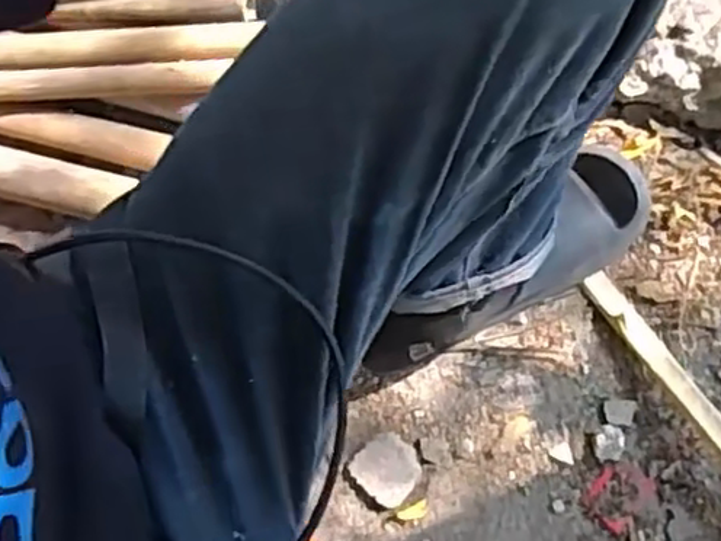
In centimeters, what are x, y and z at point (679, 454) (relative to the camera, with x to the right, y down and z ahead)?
(28.3, 16.3, 80.1)

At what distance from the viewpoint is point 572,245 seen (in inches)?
31.80

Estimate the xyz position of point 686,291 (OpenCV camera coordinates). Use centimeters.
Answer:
(29.7, 1.9, 82.1)

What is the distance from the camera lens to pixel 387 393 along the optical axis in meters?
0.86

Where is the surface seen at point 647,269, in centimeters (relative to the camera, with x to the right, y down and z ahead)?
(26.5, -0.1, 83.6)

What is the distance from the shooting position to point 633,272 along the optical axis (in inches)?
32.97

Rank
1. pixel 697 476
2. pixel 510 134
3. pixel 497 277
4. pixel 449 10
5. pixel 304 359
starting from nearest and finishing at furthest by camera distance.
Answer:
pixel 449 10 < pixel 510 134 < pixel 304 359 < pixel 497 277 < pixel 697 476

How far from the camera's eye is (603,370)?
2.704ft

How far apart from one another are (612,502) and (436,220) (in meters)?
0.45

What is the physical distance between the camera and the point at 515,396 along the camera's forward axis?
0.83 metres

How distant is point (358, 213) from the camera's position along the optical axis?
440 mm

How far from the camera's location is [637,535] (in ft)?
2.60

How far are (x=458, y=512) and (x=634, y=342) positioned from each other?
0.728 feet

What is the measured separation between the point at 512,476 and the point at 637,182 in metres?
0.29

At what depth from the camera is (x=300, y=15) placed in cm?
43.1

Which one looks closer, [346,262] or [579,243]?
[346,262]

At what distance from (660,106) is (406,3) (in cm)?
53.0

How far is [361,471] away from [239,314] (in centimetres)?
39.2

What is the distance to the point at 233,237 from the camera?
0.47 metres

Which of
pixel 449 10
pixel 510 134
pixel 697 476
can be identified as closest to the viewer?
pixel 449 10

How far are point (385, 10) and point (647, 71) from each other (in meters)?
0.50

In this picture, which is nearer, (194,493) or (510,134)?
(510,134)

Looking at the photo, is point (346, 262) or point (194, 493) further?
point (194, 493)
